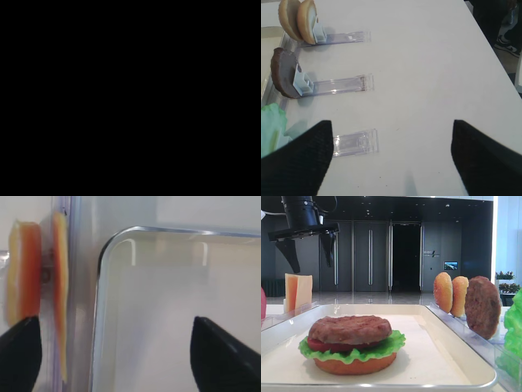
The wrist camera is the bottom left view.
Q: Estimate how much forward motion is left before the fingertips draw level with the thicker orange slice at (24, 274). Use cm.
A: 2.1
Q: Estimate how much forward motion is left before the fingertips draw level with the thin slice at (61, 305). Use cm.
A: 2.0
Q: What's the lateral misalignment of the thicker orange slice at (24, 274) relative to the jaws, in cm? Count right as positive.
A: -4.5
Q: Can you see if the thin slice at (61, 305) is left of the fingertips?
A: Yes.
